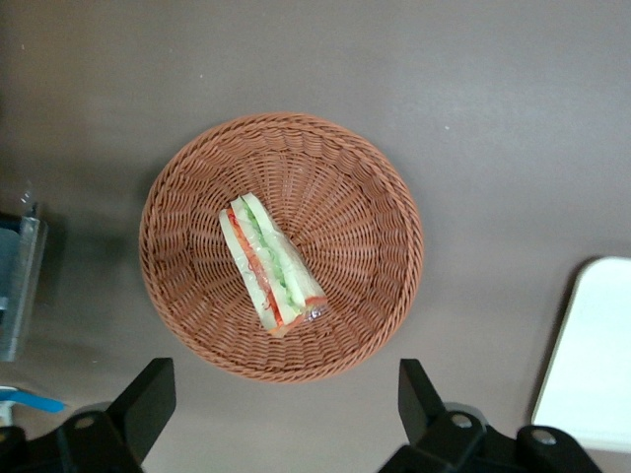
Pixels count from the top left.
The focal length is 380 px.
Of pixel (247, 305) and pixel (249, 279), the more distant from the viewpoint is pixel (247, 305).
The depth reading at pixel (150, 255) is 39 cm.
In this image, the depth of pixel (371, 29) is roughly 39 cm.
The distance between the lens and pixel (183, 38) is 39 cm.
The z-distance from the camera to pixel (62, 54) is 39 cm.
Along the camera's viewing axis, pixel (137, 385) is 12 cm out.
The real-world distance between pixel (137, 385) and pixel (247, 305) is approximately 33 cm.
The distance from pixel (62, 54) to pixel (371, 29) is 32 cm.
